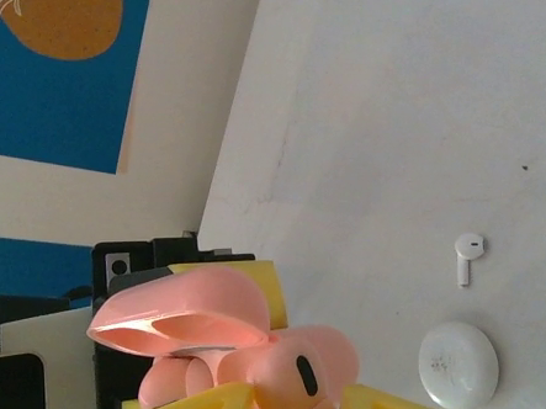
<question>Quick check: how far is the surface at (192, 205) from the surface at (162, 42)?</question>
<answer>25.2 cm</answer>
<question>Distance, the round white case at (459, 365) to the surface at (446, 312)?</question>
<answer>4.2 cm</answer>
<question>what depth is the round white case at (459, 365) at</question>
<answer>25.4 cm</answer>
